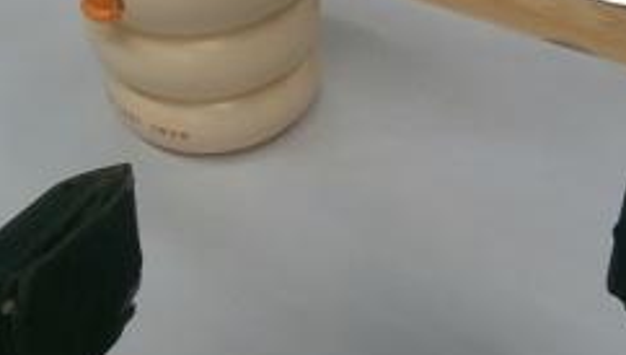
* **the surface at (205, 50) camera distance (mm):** 215
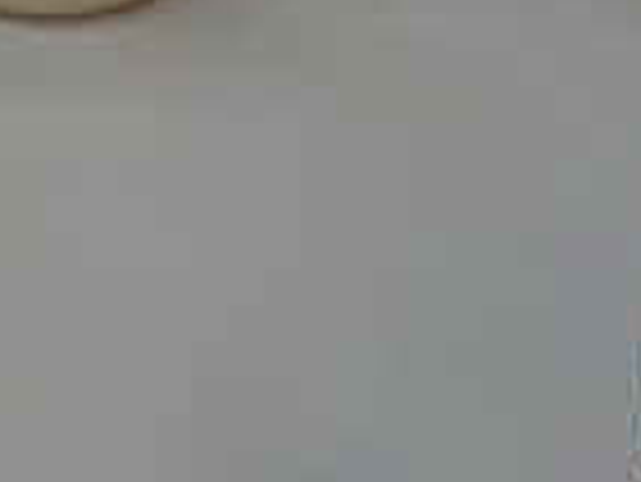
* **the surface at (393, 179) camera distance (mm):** 280
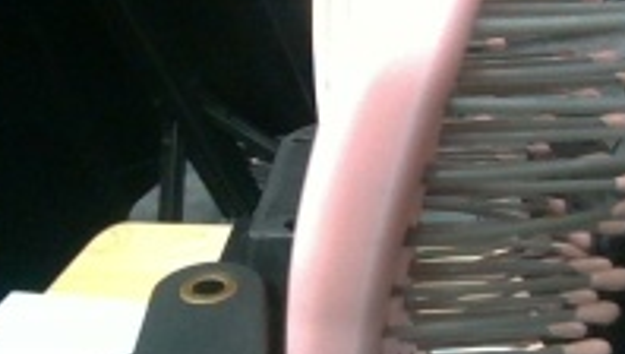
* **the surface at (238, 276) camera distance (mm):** 77
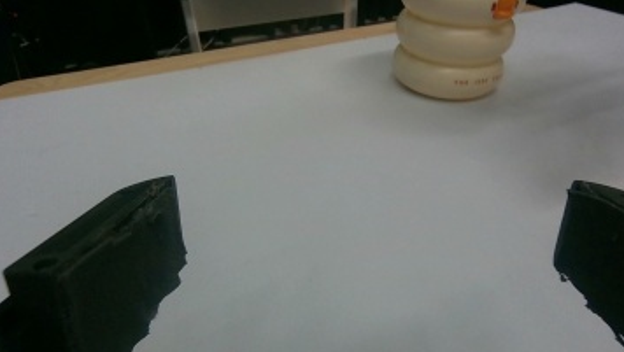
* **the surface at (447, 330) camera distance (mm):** 167
